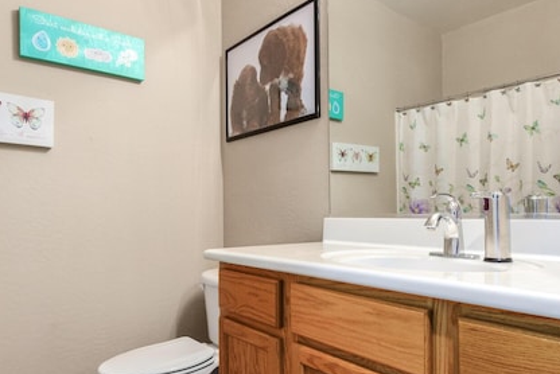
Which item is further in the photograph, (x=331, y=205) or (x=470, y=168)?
(x=331, y=205)

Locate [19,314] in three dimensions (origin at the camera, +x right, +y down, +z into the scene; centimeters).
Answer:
(-108, 53, 160)

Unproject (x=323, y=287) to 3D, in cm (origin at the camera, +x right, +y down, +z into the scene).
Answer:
(11, 25, 95)

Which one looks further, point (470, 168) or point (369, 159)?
point (369, 159)

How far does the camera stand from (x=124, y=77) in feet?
6.32

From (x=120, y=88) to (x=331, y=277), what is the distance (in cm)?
152

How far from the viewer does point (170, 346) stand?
165 cm

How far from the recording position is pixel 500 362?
0.62 m

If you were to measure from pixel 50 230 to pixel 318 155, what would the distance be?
3.96ft

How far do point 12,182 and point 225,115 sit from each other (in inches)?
42.7

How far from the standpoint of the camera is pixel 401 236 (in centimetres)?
136

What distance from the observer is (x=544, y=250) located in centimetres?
104

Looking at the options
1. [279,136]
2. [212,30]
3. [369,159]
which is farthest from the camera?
[212,30]

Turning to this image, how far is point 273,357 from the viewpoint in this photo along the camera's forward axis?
107 cm

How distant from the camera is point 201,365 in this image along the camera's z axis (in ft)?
4.96

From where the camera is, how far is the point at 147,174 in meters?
1.98

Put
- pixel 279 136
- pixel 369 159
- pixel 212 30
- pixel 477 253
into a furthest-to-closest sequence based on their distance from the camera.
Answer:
pixel 212 30 > pixel 279 136 > pixel 369 159 > pixel 477 253

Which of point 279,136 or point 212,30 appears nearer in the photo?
point 279,136

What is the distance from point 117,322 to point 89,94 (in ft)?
3.51

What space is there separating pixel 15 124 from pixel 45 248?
525mm

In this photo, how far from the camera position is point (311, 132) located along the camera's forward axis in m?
1.75

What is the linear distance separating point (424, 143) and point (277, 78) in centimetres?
78

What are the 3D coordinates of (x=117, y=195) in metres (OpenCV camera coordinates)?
(-0.77, 0.05, 1.88)
